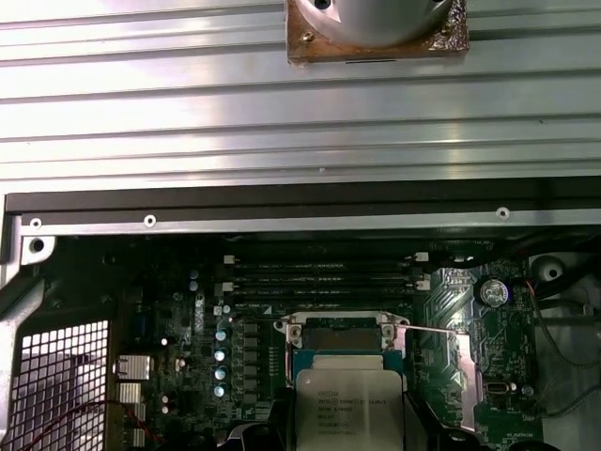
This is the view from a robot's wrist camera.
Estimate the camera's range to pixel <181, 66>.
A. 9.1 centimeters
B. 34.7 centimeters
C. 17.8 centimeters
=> B
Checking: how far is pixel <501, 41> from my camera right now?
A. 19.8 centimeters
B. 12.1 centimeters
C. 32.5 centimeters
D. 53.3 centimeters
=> C
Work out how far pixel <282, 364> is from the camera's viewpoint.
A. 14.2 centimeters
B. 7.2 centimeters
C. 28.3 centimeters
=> C
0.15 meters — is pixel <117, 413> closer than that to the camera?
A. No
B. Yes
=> A
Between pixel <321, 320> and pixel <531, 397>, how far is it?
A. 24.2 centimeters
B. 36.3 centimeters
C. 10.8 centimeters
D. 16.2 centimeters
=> D
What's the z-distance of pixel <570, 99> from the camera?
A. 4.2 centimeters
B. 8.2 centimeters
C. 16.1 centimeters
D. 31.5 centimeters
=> D
